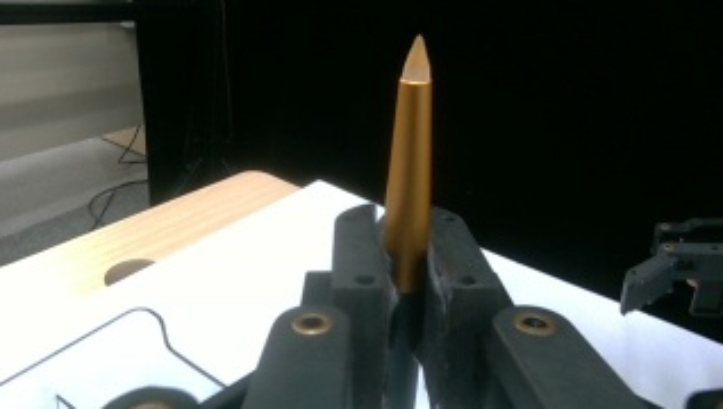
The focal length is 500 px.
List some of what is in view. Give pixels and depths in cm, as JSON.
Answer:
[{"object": "pen", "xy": [410, 157], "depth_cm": 8.6}]

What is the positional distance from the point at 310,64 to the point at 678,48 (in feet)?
2.561

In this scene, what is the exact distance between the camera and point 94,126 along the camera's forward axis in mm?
1549

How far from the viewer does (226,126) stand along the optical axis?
1.440 metres

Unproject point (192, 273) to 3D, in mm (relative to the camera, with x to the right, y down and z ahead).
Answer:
(-140, 57, 403)

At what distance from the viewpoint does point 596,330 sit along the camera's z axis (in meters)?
0.428

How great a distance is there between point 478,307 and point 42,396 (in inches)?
7.37

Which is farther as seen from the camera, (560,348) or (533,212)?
(533,212)

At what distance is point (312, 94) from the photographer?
1268 millimetres

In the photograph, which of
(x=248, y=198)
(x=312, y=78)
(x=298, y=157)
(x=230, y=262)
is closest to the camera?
(x=230, y=262)

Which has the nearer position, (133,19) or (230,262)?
(230,262)

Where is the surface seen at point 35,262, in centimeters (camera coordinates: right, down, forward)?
(-27.7, 4.9, 40.7)

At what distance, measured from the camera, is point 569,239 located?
102.4cm

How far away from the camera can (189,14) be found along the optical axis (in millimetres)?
1234

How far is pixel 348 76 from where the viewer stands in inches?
46.92

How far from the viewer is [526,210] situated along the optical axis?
105.6 cm

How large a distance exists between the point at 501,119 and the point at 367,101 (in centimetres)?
32.5

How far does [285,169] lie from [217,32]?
1.326 ft
